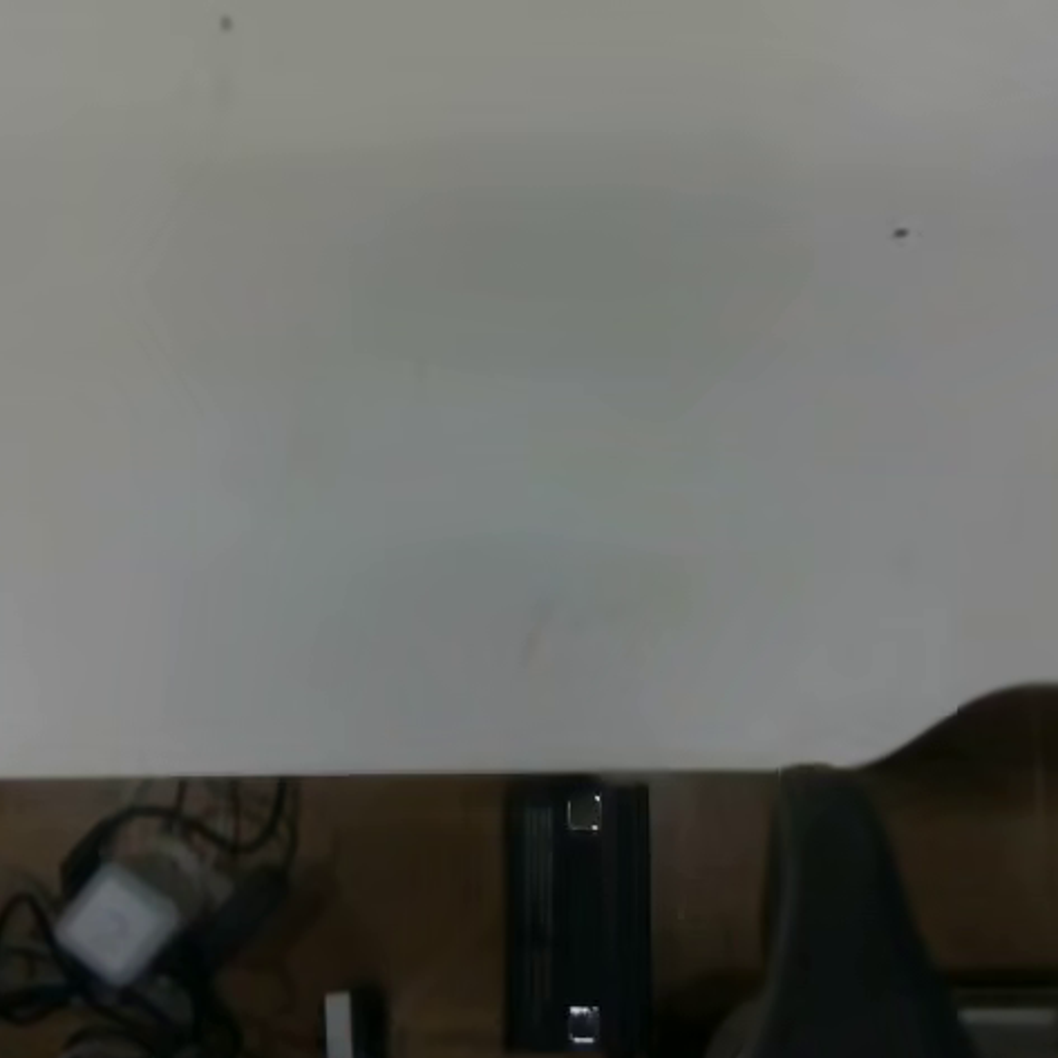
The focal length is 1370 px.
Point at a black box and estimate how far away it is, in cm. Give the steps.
Position in the image: (575, 918)
Edge pixels: (506, 924), (649, 924)
Apparent size = 649 − 506 = 143 px
Physical size ≈ 12.2 cm
Depth = focal length × physical size ÷ apparent size = 1370 × 12.2 ÷ 143 = 116.9 cm
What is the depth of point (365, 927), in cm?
120.7
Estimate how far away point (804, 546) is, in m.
0.40
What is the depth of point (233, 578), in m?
0.40
